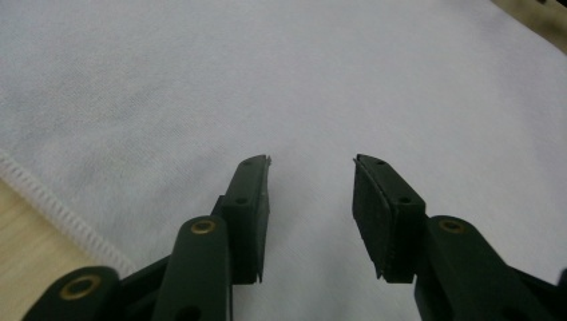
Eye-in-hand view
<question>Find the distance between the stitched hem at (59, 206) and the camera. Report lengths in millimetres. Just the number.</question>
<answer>113</answer>
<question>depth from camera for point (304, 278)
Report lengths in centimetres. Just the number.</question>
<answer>10.6</answer>
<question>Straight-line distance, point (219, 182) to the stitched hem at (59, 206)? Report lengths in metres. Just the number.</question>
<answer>0.062</answer>
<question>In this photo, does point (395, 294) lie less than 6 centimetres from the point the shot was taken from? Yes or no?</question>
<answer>No.</answer>
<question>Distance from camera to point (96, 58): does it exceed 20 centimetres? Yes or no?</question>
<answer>No.</answer>
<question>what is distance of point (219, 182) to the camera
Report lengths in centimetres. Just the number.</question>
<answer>12.3</answer>
